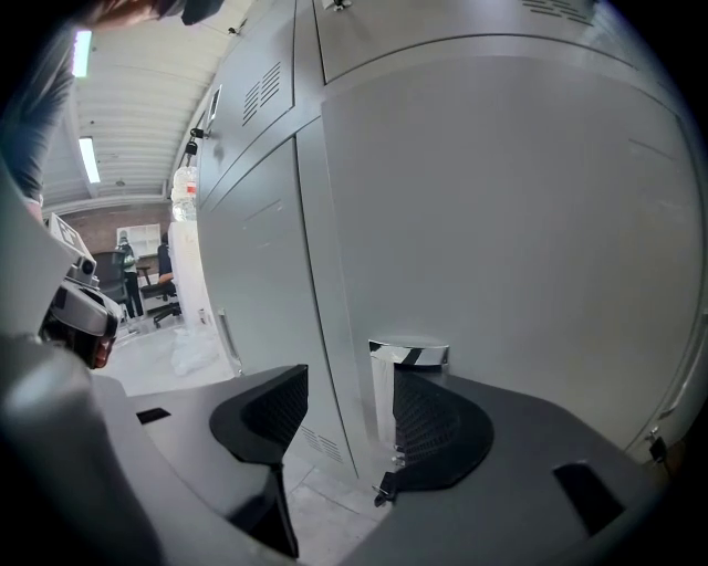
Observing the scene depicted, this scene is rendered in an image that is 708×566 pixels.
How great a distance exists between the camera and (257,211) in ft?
0.430

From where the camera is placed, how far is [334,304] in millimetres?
110

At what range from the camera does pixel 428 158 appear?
6.4 cm

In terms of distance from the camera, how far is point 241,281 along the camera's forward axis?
170 millimetres

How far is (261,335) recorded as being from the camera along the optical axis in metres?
0.172

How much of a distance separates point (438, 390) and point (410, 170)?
0.101 metres

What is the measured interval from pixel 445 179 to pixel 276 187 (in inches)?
4.64

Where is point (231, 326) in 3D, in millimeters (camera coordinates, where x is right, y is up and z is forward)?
(-187, -67, 220)

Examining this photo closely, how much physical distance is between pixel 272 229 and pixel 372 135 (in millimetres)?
99

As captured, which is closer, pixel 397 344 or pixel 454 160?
pixel 454 160

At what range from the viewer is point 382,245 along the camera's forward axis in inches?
3.35

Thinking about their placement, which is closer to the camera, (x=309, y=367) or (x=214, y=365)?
(x=309, y=367)

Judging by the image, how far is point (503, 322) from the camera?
0.062 m

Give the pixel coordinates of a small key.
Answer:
(384,488)

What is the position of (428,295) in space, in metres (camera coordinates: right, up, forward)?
(0.038, -0.006, 0.080)

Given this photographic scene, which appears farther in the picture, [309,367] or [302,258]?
[309,367]

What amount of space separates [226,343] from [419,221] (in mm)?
356

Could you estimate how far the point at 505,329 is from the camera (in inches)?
2.44
